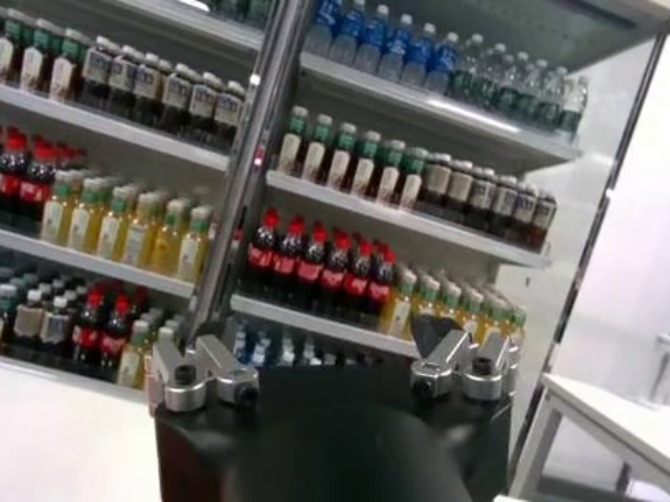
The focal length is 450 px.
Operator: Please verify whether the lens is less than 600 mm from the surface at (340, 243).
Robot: no
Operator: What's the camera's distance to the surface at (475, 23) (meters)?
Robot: 1.405 m
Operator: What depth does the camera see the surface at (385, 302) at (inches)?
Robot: 52.4 in
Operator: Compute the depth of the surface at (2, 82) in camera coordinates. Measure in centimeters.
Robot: 115.1 cm
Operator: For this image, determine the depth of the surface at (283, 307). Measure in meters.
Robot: 1.234 m
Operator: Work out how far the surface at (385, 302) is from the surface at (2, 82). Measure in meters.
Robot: 1.170 m
